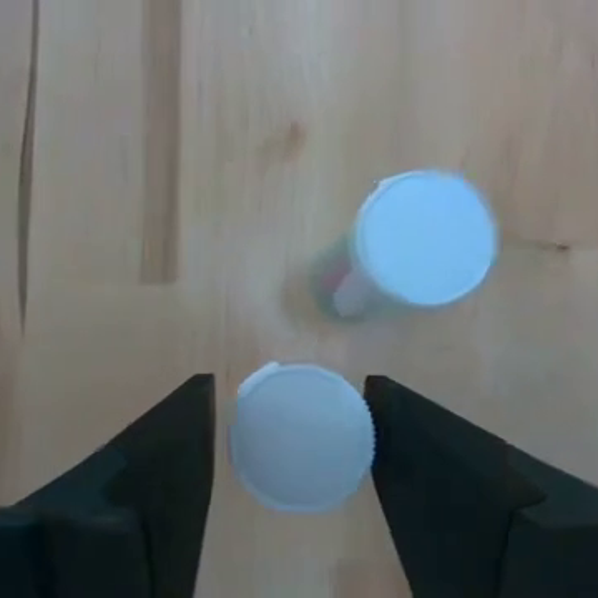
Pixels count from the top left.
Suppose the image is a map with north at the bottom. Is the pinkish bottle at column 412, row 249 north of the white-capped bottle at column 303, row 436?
no
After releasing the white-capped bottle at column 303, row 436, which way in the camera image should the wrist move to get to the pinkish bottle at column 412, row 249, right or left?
right
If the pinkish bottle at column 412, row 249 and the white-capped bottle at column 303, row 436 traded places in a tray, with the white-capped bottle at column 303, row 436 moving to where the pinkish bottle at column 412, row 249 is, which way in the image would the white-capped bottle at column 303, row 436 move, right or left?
right
